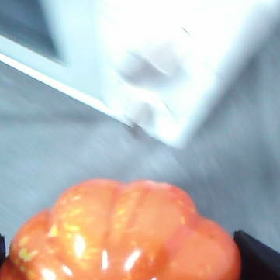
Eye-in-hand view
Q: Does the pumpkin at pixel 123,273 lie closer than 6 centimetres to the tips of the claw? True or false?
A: true
